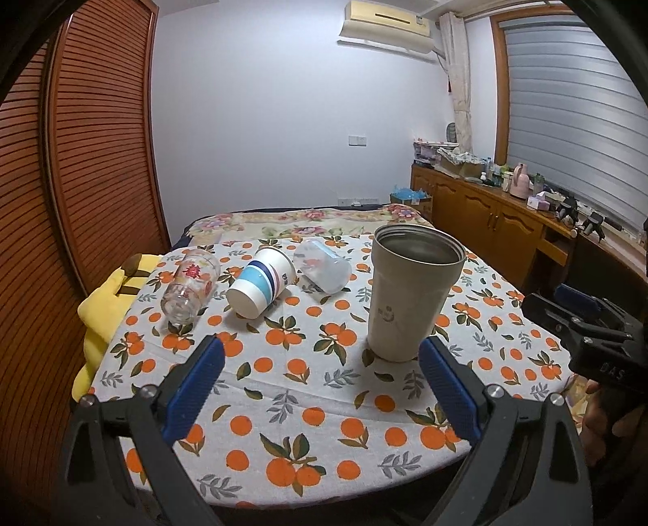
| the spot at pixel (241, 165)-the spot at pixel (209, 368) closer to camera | The spot at pixel (209, 368). |
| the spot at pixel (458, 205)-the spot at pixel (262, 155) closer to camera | The spot at pixel (458, 205). |
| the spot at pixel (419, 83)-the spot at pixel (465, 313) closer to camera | The spot at pixel (465, 313). |
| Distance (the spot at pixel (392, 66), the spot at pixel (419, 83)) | 33 cm. |
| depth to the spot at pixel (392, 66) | 178 cm. |
